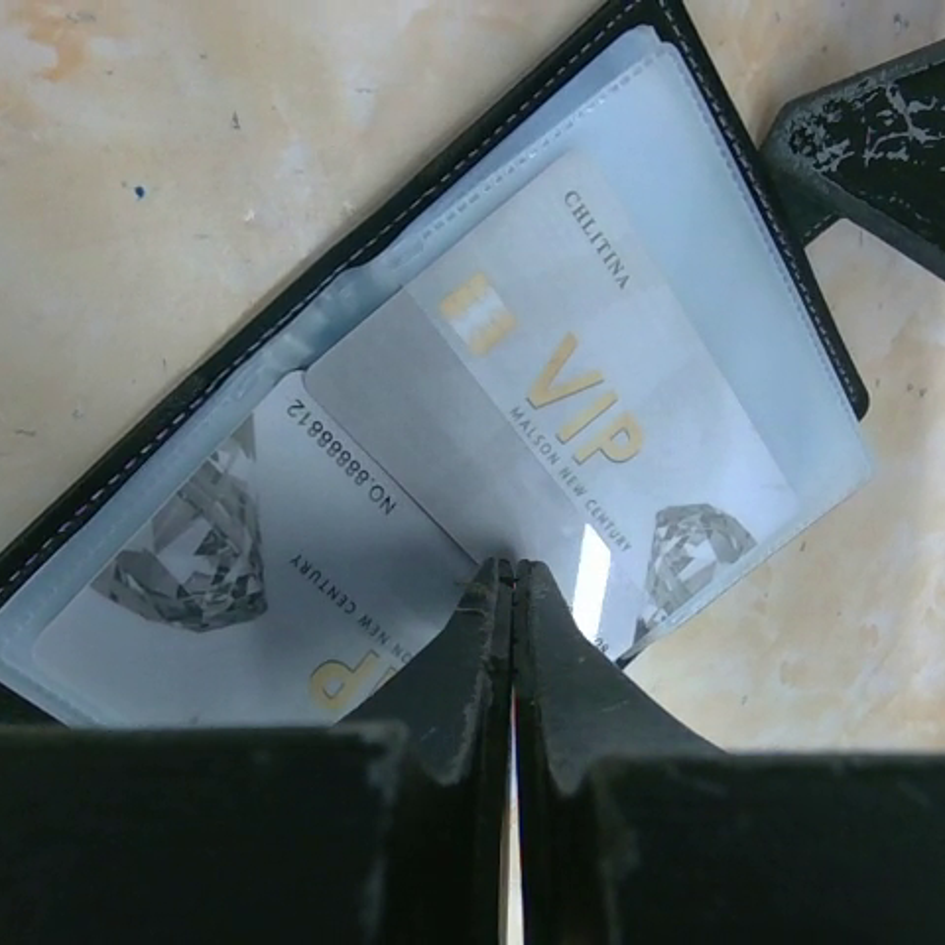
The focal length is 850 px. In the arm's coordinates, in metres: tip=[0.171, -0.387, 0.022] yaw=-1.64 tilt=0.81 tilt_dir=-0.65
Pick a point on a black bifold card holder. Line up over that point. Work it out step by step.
Black bifold card holder: at (739, 256)
Spot straight below the gripper: (483, 564)
Error right in the picture ≈ 0.044 m
Error up in the picture ≈ 0.055 m
Picture right, in the arm's axes = (cos(yaw), sin(yaw)) = (cos(-1.64), sin(-1.64)) = (-0.069, -0.998)
Picture up, in the arm's axes = (-sin(yaw), cos(yaw)) = (0.998, -0.069)
Move = error right × picture right + error up × picture up = 0.044 × (-0.069, -0.998) + 0.055 × (0.998, -0.069) = (0.052, -0.048) m
Target = tip + move = (0.171, -0.387) + (0.052, -0.048) = (0.223, -0.435) m
Length of the move = √(0.052² + (-0.048)²) = 0.071 m
Lined up already (within 0.02 m)? 0.071 ≥ 0.02, so no
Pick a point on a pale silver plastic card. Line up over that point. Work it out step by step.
Pale silver plastic card: at (552, 375)
Spot straight below the gripper: (483, 564)
Error right in the picture ≈ 0.007 m
Error up in the picture ≈ 0.036 m
Picture right, in the arm's axes = (cos(yaw), sin(yaw)) = (cos(-1.64), sin(-1.64)) = (-0.069, -0.998)
Picture up, in the arm's axes = (-sin(yaw), cos(yaw)) = (0.998, -0.069)
Move = error right × picture right + error up × picture up = 0.007 × (-0.069, -0.998) + 0.036 × (0.998, -0.069) = (0.035, -0.009) m
Target = tip + move = (0.171, -0.387) + (0.035, -0.009) = (0.206, -0.396) m
Length of the move = √(0.035² + (-0.009)²) = 0.036 m
Lined up already (within 0.02 m)? 0.036 ≥ 0.02, so no
